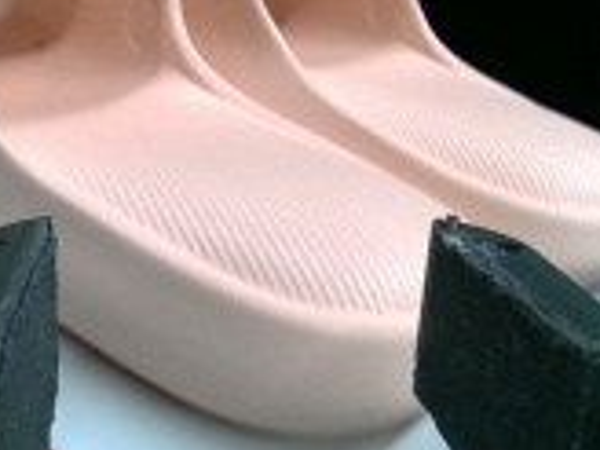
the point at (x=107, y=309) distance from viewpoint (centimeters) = 14.9
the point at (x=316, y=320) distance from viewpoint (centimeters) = 14.1
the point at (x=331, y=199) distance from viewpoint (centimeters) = 16.7
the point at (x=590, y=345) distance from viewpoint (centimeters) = 7.5
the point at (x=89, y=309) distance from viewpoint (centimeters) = 15.1
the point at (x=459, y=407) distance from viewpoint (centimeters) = 9.4
